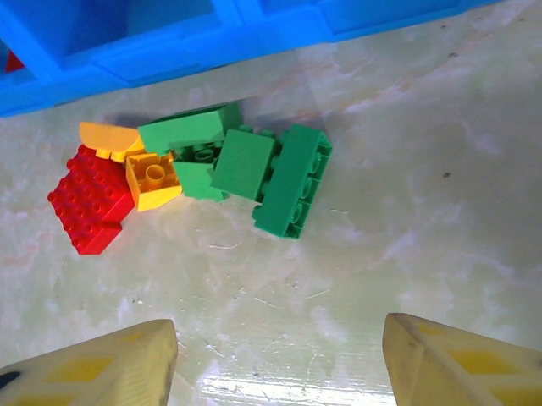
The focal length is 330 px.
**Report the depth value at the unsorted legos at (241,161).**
0.198 m

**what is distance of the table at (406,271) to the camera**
0.187 m

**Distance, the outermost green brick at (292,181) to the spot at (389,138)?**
0.067 m

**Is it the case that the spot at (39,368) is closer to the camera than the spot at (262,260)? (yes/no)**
yes

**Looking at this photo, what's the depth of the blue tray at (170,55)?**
0.212 m

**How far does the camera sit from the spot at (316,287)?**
0.204 m

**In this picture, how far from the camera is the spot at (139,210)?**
0.242 m

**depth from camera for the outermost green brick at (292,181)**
0.185 m

